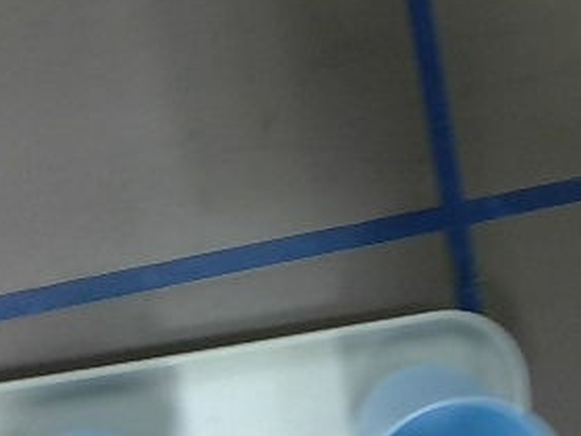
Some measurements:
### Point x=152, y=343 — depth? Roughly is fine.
41 cm

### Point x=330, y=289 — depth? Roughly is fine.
41 cm

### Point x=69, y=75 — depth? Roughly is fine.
39 cm

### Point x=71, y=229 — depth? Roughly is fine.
40 cm

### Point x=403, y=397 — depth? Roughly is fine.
37 cm

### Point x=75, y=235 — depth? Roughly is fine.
40 cm

